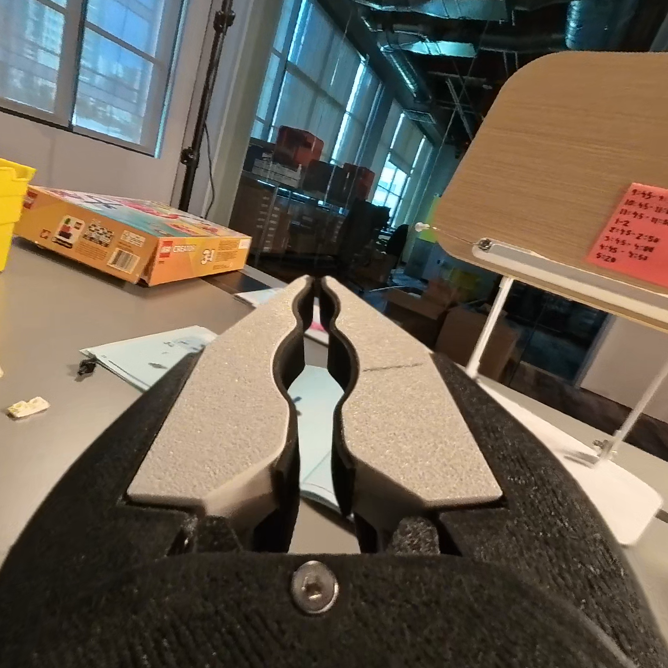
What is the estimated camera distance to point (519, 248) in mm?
372

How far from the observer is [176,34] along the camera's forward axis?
118.35 inches

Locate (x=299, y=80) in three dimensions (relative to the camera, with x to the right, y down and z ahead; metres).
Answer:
(-0.413, -2.939, 4.378)

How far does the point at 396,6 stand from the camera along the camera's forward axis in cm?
336.7

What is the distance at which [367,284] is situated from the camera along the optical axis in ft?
16.084

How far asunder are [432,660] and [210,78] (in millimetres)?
1073

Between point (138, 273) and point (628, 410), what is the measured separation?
13.293ft

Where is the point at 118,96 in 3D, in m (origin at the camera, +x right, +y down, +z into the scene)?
(-1.655, -1.819, 2.841)

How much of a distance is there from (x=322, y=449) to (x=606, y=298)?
0.868ft

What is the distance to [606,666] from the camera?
0.154 feet

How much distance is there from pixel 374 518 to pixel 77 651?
49 mm

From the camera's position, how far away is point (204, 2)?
3.013 m

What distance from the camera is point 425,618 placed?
0.162 ft

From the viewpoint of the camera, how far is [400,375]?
0.091 m

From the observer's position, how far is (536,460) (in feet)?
0.240

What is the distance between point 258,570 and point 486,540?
0.110ft

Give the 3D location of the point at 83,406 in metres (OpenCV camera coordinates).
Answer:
(-0.153, 0.044, 0.235)
